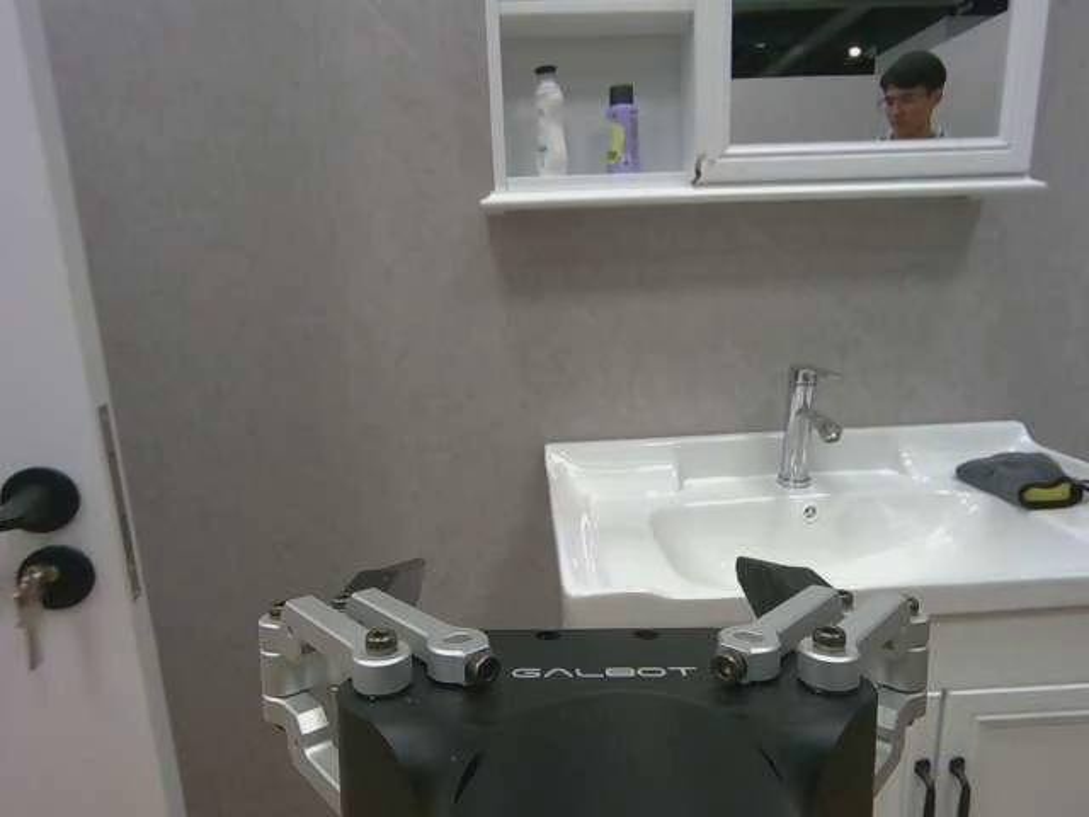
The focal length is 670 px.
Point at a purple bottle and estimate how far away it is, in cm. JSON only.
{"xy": [621, 94], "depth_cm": 91.4}
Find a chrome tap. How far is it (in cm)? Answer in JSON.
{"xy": [803, 417], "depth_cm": 101.3}
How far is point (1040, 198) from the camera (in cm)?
103.3
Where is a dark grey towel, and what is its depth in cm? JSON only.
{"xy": [1014, 477], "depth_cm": 94.5}
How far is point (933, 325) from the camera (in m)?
1.092
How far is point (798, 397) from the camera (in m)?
1.011
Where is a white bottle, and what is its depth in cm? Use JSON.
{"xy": [550, 94], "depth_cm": 90.4}
